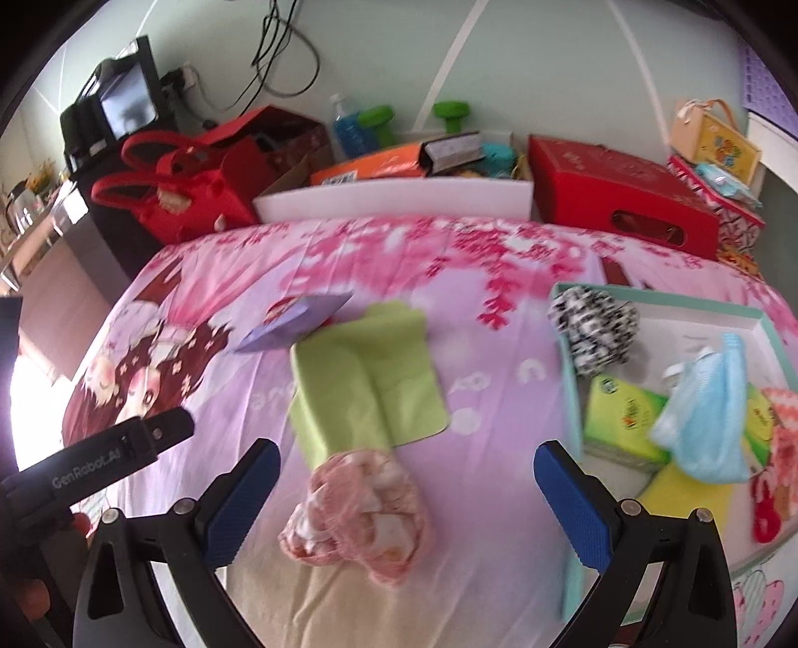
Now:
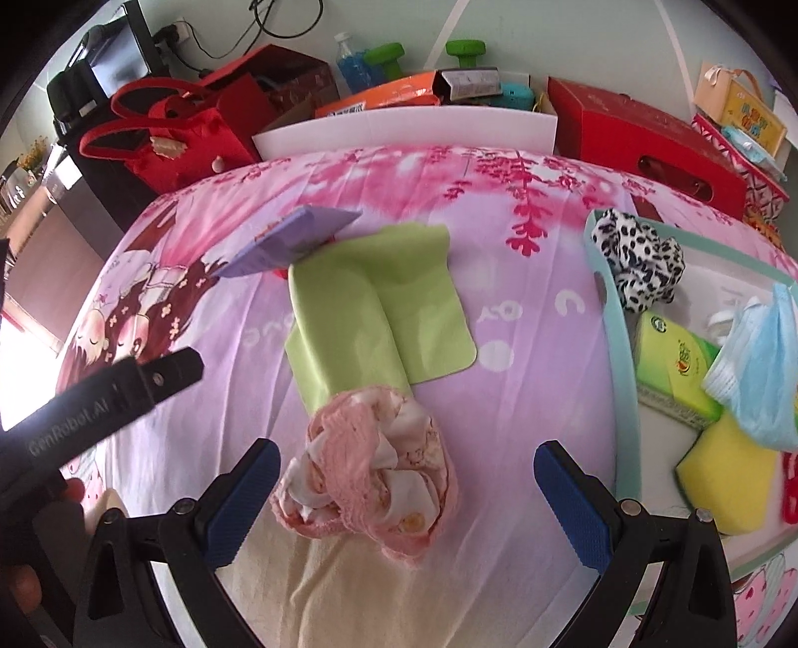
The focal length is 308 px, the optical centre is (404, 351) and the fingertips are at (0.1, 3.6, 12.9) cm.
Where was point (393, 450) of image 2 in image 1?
[378, 498]
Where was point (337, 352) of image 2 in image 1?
[333, 418]
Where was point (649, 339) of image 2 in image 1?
[598, 401]
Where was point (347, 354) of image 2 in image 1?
[341, 421]
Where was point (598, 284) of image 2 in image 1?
[558, 353]
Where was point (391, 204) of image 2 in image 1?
[379, 281]
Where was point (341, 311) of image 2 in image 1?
[336, 383]
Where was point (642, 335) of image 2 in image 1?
[591, 398]
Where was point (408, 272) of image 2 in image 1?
[391, 350]
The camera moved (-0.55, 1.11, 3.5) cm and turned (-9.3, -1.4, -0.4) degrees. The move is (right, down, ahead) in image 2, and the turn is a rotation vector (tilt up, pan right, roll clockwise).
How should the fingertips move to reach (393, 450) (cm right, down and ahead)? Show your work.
Match in image 1: (378, 498)
Lens distortion: too large to triangulate
Estimated depth ≈ 9.9 cm
Right of the camera = (x − centre x) × depth ÷ focal length = (393 − 404) × 9.9 ÷ 308 = -0.4 cm
Down from the camera = (y − centre y) × depth ÷ focal length = (450 − 351) × 9.9 ÷ 308 = 3.2 cm
From the fingertips = (right, down, depth) − fingertips = (-0.4, 3.2, 9.9) − (0.1, 3.6, 12.9) = (-0.5, -0.4, -3.0) cm
Is that point where the fingertips would close? maybe
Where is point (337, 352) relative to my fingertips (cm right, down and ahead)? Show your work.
Match in image 1: (333, 418)
Lens distortion: too large to triangulate
Estimated depth ≈ 15.3 cm
Right of the camera = (x − centre x) × depth ÷ focal length = (337 − 404) × 15.3 ÷ 308 = -3.3 cm
Down from the camera = (y − centre y) × depth ÷ focal length = (352 − 351) × 15.3 ÷ 308 = 0.0 cm
From the fingertips = (right, down, depth) − fingertips = (-3.3, 0.0, 15.3) − (0.1, 3.6, 12.9) = (-3.4, -3.6, 2.4) cm
Is that point where the fingertips would close? no
